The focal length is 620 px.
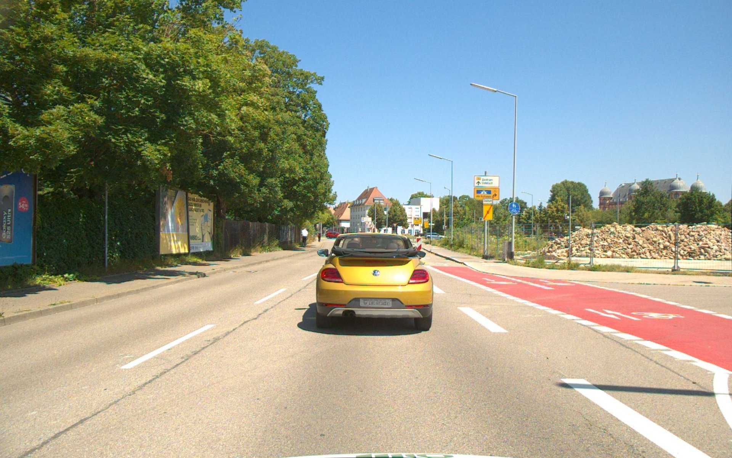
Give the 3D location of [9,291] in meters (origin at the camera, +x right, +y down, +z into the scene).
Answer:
(-8.12, 1.40, 13.80)

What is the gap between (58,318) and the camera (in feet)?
37.1

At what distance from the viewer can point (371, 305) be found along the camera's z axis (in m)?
8.38

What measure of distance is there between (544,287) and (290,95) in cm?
3593

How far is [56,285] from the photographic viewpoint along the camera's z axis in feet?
50.0

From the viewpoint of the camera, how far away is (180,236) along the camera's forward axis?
85.8 ft

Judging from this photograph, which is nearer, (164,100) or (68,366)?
(68,366)

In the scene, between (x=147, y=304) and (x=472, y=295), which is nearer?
(x=147, y=304)

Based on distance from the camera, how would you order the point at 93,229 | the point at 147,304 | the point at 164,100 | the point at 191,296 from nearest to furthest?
the point at 147,304, the point at 191,296, the point at 164,100, the point at 93,229

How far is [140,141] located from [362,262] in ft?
31.1

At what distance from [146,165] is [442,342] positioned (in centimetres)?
976

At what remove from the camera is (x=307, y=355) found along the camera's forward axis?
800cm

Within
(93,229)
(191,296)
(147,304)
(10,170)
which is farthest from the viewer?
(93,229)

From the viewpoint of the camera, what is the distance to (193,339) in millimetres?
8872

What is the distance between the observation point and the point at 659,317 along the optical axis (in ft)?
38.4

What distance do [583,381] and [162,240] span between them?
20169 millimetres

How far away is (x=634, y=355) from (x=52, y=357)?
7.41 metres

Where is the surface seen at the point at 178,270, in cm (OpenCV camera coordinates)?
(-721, 161, 2290)

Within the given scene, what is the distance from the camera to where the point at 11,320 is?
10320 millimetres

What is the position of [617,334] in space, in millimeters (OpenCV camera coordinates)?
(3914, 1657, 9802)

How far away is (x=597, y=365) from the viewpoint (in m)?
7.42

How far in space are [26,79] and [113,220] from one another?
741 cm

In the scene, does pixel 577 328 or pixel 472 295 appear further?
pixel 472 295
